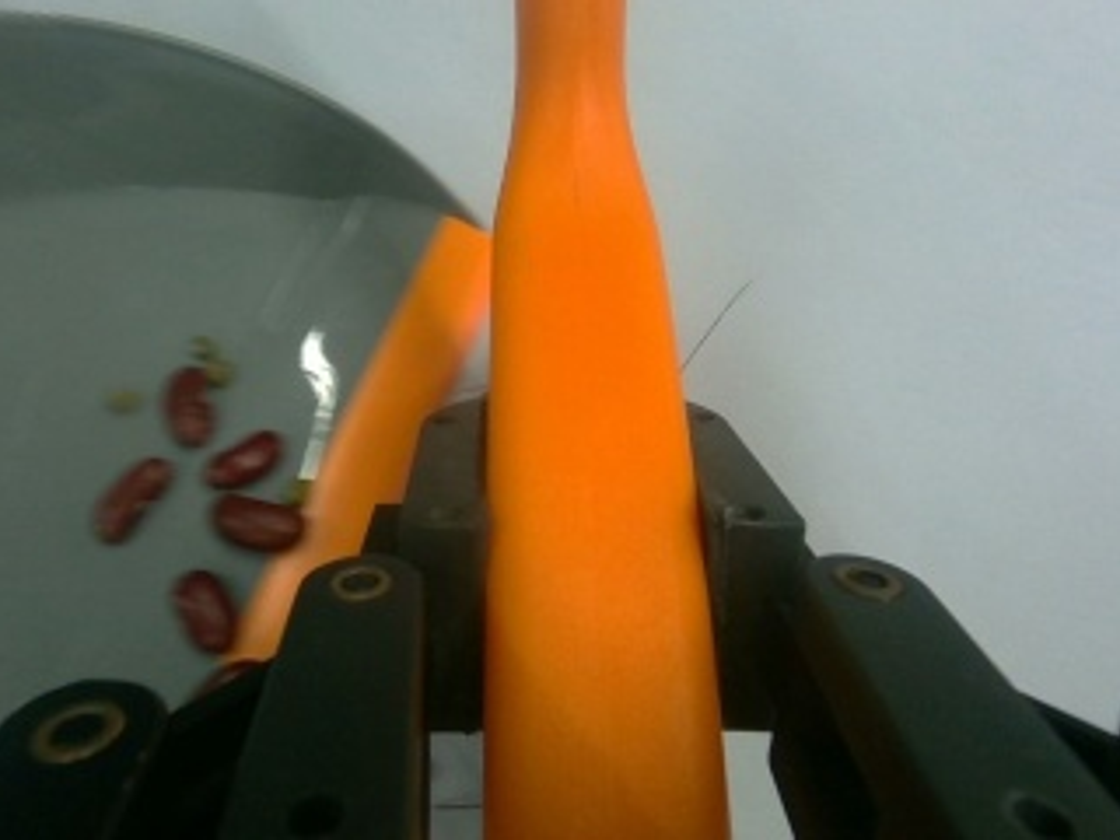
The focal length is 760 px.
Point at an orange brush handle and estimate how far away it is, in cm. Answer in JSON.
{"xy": [600, 670], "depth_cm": 7.3}
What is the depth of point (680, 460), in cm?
8.5
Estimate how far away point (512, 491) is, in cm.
8.3
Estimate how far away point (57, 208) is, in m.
0.18
